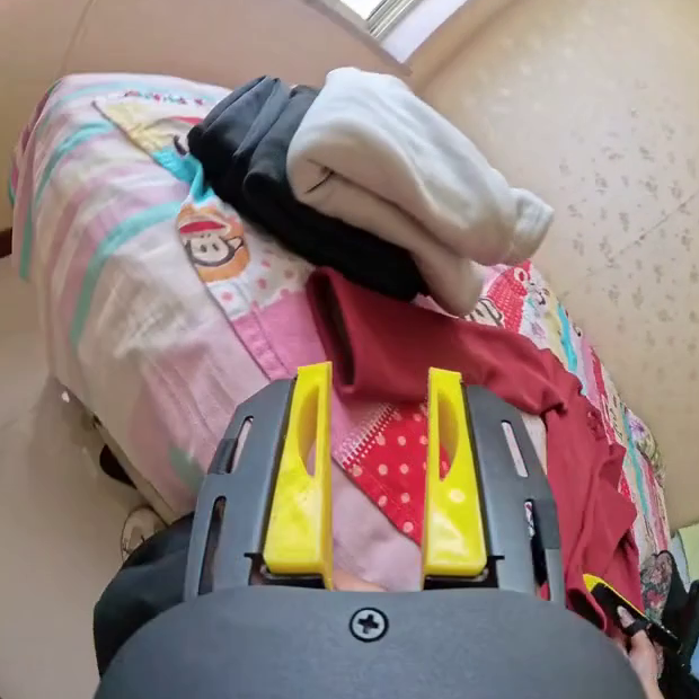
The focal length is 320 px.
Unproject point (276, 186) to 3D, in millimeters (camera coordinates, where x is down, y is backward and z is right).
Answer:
(-132, -241, -61)

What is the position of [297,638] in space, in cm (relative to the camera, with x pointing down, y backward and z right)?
(4.8, -3.9, -1.0)

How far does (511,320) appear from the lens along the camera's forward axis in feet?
2.032

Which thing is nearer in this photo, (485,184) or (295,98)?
(485,184)

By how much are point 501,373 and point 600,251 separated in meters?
1.472

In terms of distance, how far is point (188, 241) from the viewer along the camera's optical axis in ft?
0.742

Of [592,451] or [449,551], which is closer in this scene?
[449,551]

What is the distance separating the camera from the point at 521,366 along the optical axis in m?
0.472

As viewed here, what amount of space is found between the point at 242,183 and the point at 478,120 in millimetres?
1706

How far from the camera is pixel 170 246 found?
0.218 meters

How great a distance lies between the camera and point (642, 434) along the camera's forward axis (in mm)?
1191

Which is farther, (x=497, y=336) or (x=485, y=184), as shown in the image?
(x=497, y=336)

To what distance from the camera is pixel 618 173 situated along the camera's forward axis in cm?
106.9

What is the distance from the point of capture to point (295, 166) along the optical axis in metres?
0.230

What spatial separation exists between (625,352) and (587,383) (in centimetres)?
65.0

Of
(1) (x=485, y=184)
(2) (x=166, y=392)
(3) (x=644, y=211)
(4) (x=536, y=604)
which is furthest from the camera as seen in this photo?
(3) (x=644, y=211)

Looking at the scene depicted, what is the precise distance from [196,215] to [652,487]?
193.9 cm

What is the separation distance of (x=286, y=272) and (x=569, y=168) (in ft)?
5.542

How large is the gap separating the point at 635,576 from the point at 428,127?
2.735 ft

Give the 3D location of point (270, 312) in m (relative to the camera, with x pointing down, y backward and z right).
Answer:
(-0.027, -0.229, -0.058)

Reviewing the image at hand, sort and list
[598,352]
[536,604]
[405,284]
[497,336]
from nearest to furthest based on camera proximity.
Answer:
[536,604] → [405,284] → [497,336] → [598,352]

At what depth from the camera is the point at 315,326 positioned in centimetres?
24.4

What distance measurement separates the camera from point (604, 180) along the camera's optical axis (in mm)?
1124
